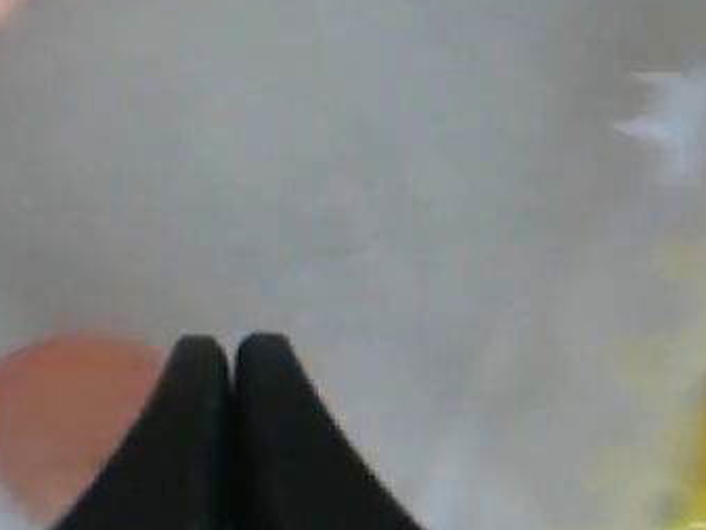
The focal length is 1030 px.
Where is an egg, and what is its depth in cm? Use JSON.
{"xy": [61, 430], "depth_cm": 21.8}
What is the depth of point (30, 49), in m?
0.23
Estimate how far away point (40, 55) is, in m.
0.23
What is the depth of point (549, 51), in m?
0.24
